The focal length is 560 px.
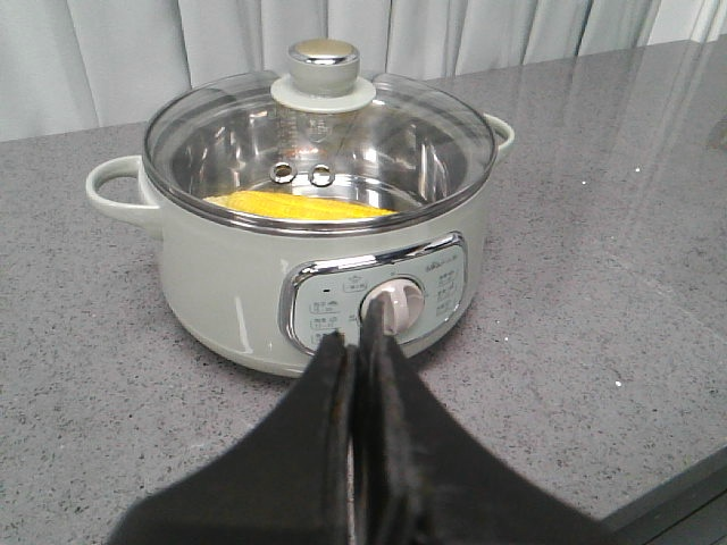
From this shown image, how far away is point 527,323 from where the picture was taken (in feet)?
1.43

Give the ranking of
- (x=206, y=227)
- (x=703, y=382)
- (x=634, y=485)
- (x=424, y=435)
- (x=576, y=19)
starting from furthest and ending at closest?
1. (x=576, y=19)
2. (x=703, y=382)
3. (x=634, y=485)
4. (x=206, y=227)
5. (x=424, y=435)

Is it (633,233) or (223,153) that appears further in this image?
(633,233)

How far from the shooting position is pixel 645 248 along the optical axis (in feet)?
1.72

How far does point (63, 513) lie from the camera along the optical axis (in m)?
0.30

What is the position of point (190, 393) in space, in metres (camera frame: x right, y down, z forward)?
(-0.115, 0.097, 0.370)

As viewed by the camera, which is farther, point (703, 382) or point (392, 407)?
point (703, 382)

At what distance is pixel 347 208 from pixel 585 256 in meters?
0.25

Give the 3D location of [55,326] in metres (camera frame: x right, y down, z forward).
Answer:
(-0.229, 0.059, 0.416)

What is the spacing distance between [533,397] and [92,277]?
356 millimetres

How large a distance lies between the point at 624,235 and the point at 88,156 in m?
0.57

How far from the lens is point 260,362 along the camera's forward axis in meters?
0.35

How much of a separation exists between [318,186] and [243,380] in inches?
7.06

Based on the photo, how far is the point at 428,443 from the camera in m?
0.07

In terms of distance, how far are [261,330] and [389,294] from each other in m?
0.08

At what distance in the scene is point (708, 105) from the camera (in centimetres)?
82.3

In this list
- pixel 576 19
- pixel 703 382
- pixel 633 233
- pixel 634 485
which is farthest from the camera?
pixel 576 19

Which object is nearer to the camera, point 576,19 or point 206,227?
point 206,227

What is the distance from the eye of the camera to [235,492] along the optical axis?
61 mm

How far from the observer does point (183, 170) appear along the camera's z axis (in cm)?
37.5

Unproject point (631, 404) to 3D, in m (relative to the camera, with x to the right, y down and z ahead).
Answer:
(0.178, 0.105, 0.374)

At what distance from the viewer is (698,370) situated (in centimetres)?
40.2

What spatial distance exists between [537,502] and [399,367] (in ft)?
0.14
